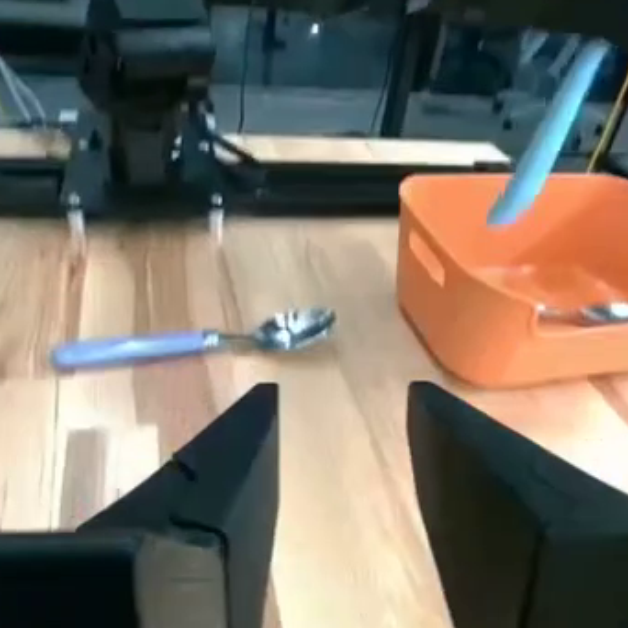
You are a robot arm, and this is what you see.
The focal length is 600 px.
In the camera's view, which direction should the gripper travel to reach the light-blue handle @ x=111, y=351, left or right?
left
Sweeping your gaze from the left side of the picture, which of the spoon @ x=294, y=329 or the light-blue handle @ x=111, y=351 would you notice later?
the spoon
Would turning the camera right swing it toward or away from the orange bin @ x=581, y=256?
toward
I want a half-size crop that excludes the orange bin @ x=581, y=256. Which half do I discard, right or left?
right
